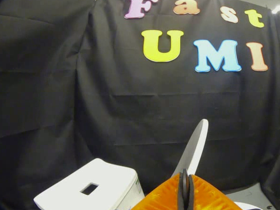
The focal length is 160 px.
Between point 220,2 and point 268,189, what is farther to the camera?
point 220,2

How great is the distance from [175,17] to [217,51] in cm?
52.6

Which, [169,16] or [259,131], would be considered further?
[169,16]

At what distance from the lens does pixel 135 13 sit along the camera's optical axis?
119.2cm

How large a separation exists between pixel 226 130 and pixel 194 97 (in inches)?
14.90

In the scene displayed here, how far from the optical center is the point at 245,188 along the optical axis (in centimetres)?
94.6

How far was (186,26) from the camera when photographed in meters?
1.138

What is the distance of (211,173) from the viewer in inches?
40.37

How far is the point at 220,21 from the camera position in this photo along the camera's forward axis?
1066 mm

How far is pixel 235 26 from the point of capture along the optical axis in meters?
1.043

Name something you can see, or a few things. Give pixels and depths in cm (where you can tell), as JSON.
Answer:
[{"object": "white boxy toilet tank", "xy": [89, 198], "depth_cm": 32.1}, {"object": "thin white plastic toilet lid", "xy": [194, 148]}, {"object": "black cloth wall", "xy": [127, 108], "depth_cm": 113.6}]

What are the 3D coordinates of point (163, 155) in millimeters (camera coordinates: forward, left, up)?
(1094, -163, -432)

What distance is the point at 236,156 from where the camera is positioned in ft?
3.289

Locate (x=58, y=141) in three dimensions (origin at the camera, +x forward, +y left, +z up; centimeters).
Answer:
(90.1, 56.1, -25.1)

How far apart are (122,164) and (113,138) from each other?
23.3 centimetres

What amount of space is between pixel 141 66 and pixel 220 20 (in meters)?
0.867

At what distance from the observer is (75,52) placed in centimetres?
110.6
